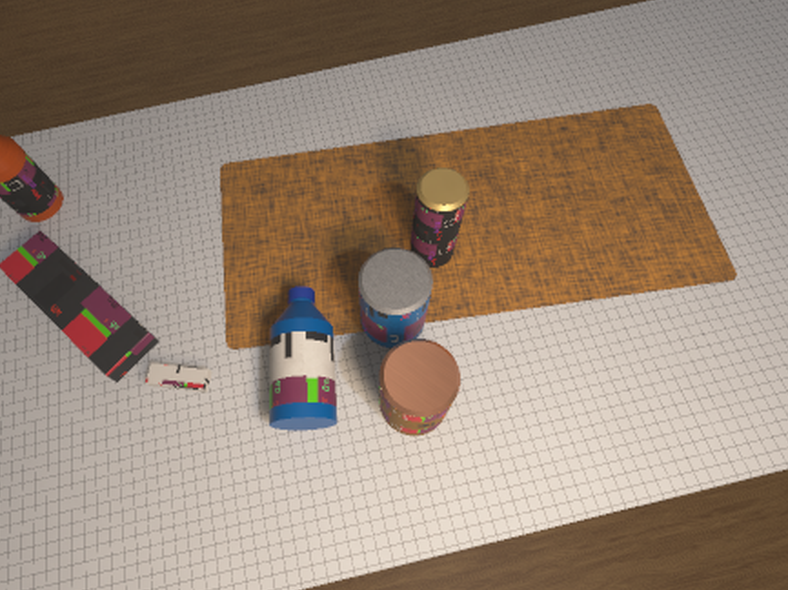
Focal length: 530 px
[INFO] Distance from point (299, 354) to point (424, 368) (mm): 132mm
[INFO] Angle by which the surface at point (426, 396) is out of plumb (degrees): 90 deg
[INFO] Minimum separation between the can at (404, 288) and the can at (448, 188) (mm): 40mm
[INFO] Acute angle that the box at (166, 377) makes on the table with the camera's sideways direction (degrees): 5 deg
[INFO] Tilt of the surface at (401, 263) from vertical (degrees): 90 deg
